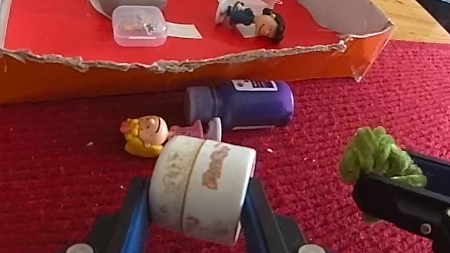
Towing the white tape roll and the purple bottle @ (240, 105) away from the lens together, is the white tape roll the trailing one?
=> Yes.
Scanning the photo from top to bottom, which of the white tape roll or the purple bottle @ (240, 105) would you reach first?
=> The purple bottle.
